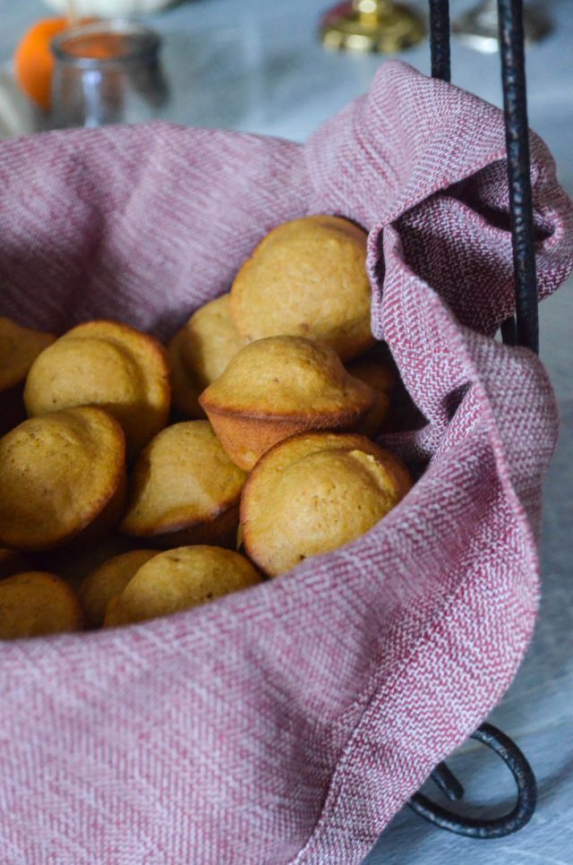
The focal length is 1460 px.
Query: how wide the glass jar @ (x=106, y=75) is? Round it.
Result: roughly 6 cm
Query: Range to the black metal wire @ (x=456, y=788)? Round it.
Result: Maybe 46 cm.
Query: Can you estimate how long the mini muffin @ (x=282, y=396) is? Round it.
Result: Probably 5 cm.
